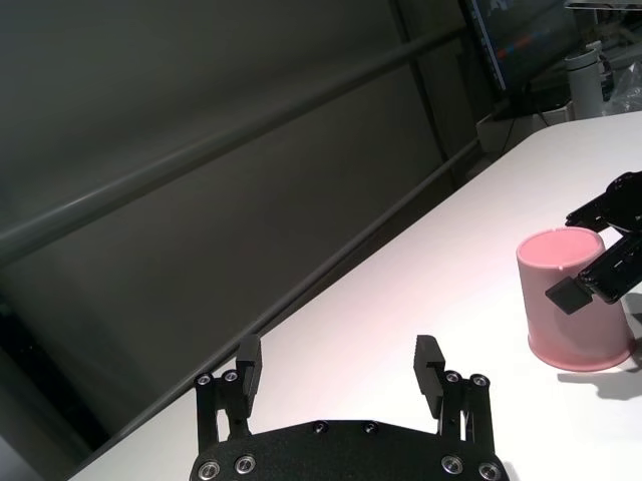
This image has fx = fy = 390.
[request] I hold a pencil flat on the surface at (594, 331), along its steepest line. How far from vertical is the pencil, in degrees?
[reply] 5
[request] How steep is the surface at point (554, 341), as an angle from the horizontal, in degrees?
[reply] 88
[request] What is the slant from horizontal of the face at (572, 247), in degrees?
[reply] 1
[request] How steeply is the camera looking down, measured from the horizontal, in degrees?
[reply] 20
